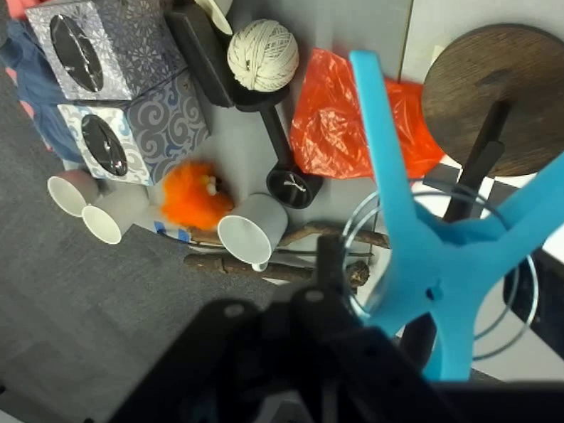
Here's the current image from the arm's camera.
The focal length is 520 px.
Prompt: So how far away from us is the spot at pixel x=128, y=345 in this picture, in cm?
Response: Estimated at 345.6 cm.

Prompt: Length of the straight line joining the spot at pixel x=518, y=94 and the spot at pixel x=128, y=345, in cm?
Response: About 332.8 cm.

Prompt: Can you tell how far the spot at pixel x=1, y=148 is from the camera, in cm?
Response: It's roughly 276.6 cm from the lens.

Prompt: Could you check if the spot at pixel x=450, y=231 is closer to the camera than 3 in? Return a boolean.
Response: false

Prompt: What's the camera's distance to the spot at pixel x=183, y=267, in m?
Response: Estimated at 2.594 m.

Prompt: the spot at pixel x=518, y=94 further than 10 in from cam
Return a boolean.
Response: true

